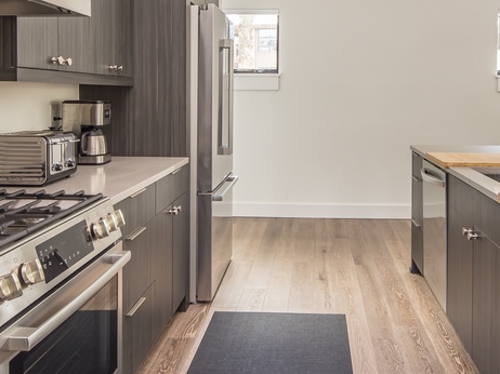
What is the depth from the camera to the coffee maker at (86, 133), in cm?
380.9
